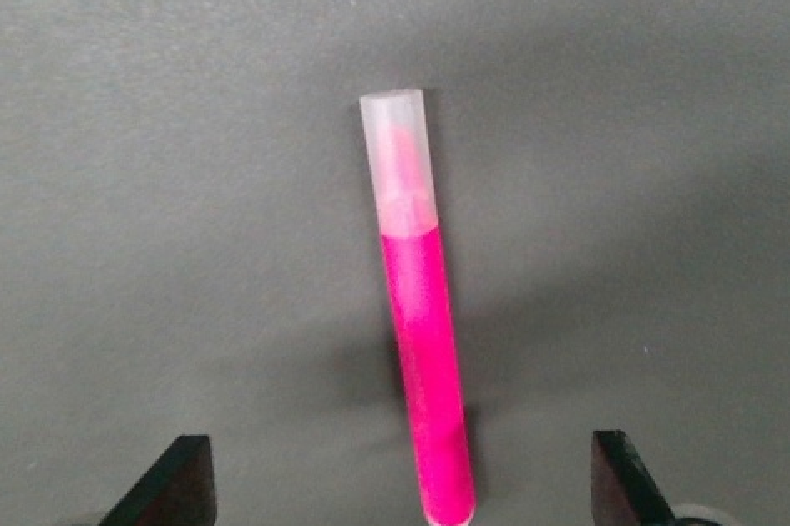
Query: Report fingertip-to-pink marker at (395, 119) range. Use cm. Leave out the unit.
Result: 9.0
